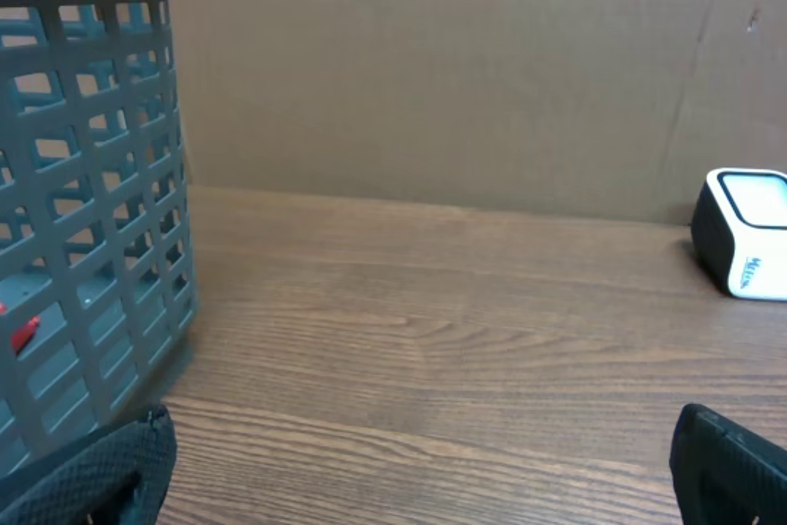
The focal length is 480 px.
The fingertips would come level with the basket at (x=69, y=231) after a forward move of 12.1 centimetres.
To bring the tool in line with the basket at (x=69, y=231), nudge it left.
